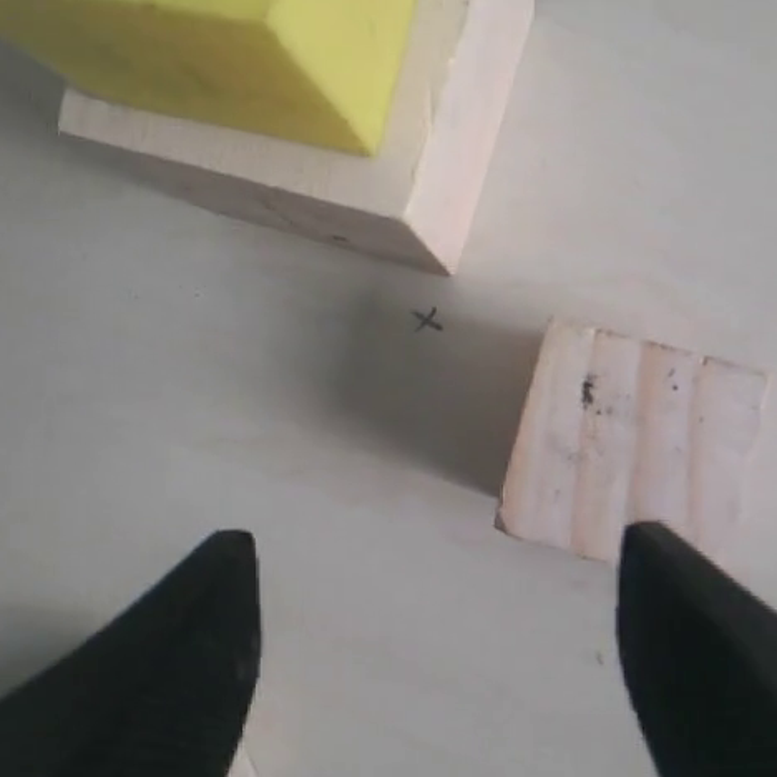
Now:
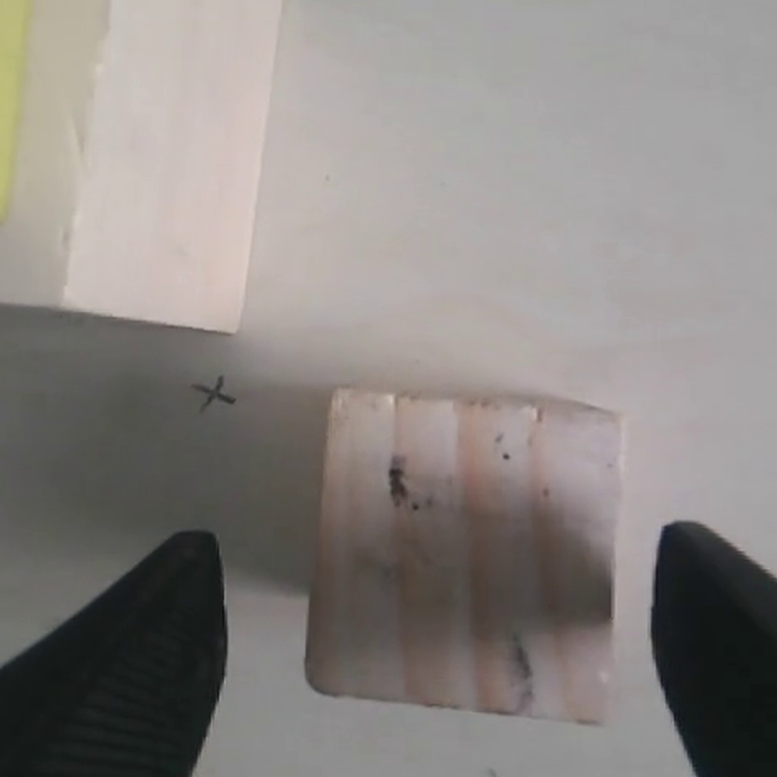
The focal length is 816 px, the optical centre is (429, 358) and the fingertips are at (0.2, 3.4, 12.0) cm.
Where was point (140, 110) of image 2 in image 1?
[460, 94]
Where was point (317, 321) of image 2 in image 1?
[517, 277]
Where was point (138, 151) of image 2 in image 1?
[452, 123]
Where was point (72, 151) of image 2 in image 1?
[426, 117]
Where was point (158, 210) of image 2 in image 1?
[448, 167]
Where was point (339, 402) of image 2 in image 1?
[554, 326]
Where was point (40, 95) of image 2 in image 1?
[411, 75]
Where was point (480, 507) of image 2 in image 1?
[648, 421]
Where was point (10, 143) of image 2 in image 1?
[388, 105]
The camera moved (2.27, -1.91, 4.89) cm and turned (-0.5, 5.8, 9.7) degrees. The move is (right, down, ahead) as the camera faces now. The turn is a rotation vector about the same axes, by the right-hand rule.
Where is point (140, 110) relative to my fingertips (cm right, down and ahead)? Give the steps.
Match in image 1: (460, 94)
Lens distortion: small
Without the rotation = (460, 94) rotated by (0.5, -5.8, -9.7) degrees = (332, 91)
Shift in x = 332 - 140 = 192 px
Pixels from centre = 332 - 429 = -97 px
Depth = (focal length × move right - pixels from centre × move ahead) / shift = (816 × 2.27 - (-97) × 4.89) / 192 = (1852.32 - (-474.33)) / 192 = 2326.65 / 192 = 12.1 cm
Right of the camera = (x - centre x) × depth / focal length = (140 - 429) × 12.1 / 816 = -4.3 cm
Down from the camera = (y - centre y) × depth / focal length = (110 - 358) × 12.1 / 816 = -3.7 cm
Offset = (right, down, depth) - fingertips = (-4.3, -3.7, 12.1) - (0.2, 3.4, 12.0) = (-4.5, -7.1, 0.1) cm
Would closing now pinch that exact spot? no
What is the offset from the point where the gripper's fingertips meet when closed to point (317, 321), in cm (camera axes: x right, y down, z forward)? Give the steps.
Match in image 1: (517, 277)
Lens distortion: small
Without the rotation = (517, 277) rotated by (0.5, -5.8, -9.7) degrees = (419, 264)
Shift in x = 419 - 317 = 102 px
Pixels from centre = 419 - 429 = -10 px
Depth = (focal length × move right - pixels from centre × move ahead) / shift = (816 × 2.27 - (-10) × 4.89) / 102 = (1852.32 - (-48.9)) / 102 = 1901.22 / 102 = 18.6 cm
Right of the camera = (x - centre x) × depth / focal length = (317 - 429) × 18.6 / 816 = -2.6 cm
Down from the camera = (y - centre y) × depth / focal length = (321 - 358) × 18.6 / 816 = -0.8 cm
Offset = (right, down, depth) - fingertips = (-2.6, -0.8, 18.6) - (0.2, 3.4, 12.0) = (-2.8, -4.2, 6.6) cm
Would closing now pinch that exact spot? no
